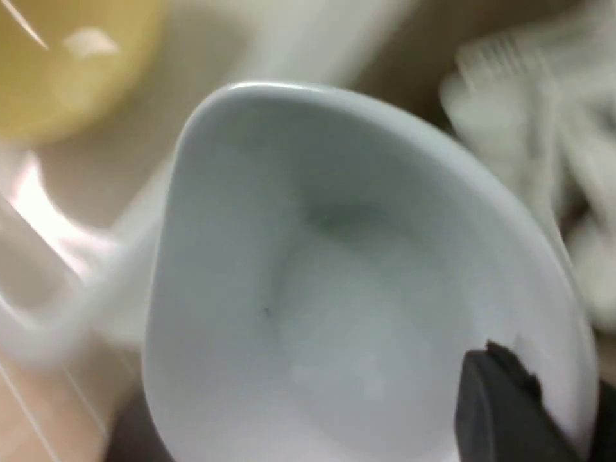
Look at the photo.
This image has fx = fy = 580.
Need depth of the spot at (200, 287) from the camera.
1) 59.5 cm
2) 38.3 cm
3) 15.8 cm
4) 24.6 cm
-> 3
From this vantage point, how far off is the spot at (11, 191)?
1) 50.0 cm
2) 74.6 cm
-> 1
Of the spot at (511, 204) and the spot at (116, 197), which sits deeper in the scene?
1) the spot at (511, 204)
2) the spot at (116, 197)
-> 2
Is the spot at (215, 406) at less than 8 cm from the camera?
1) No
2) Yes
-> 1
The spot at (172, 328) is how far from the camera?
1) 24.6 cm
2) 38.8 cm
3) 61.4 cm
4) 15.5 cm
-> 4
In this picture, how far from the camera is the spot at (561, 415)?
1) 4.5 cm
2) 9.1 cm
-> 2
